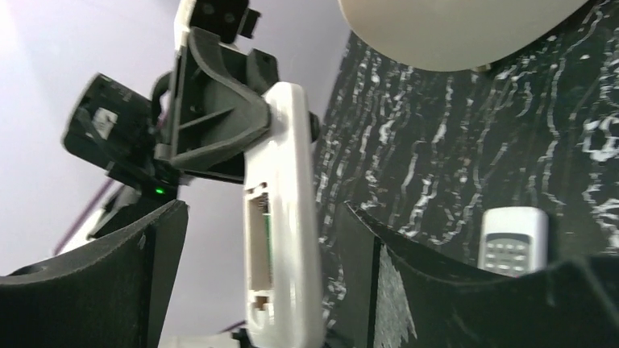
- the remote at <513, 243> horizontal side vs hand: Right.
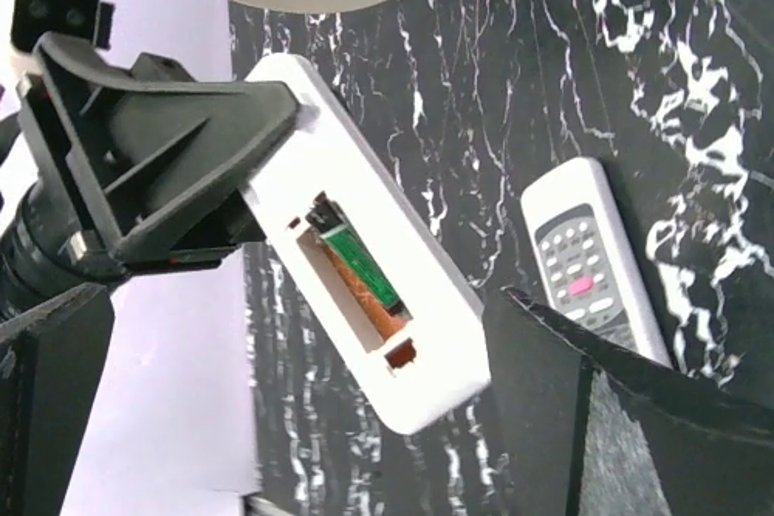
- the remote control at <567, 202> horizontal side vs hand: Right.
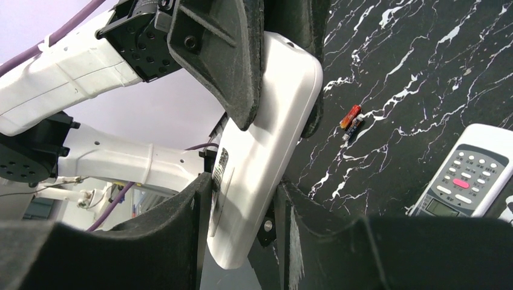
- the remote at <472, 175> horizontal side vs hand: Right.
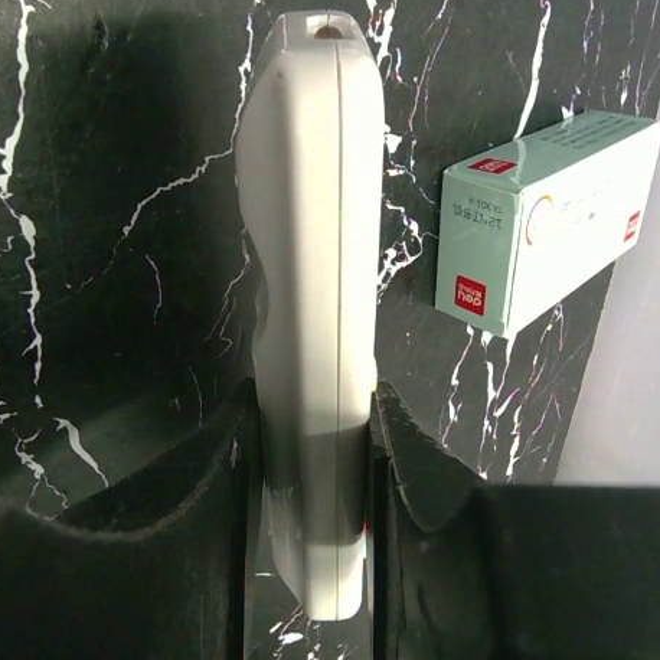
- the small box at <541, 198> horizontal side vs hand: Right.
